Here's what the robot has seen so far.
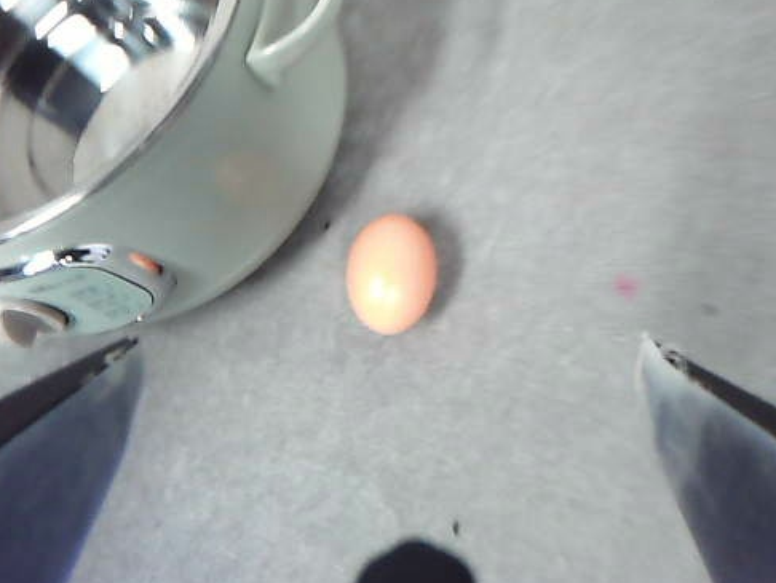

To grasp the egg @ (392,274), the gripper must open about four centimetres.
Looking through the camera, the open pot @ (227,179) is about thirty-one centimetres away.
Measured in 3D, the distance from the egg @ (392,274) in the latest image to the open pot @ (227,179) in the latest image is eight centimetres.
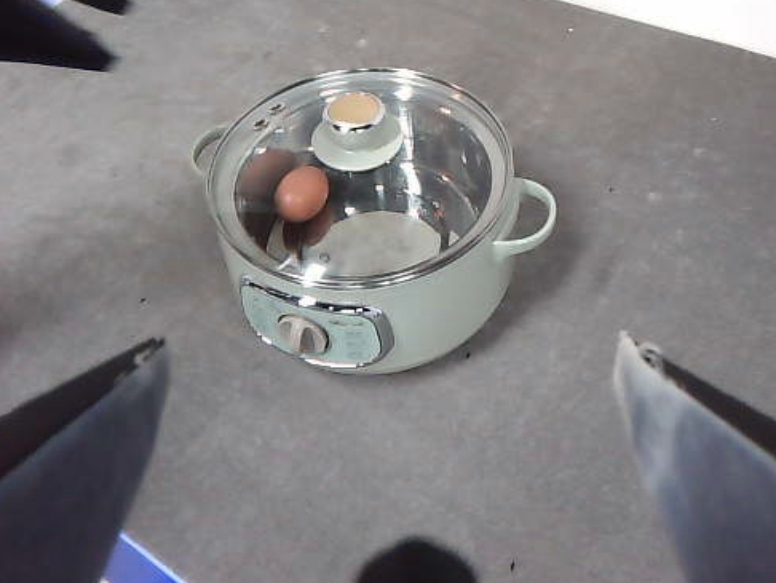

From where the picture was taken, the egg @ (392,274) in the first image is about thirty-three centimetres away.
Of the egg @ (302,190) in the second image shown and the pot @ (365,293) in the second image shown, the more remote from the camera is the egg.
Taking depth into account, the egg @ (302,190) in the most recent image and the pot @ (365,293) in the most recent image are sixteen centimetres apart.
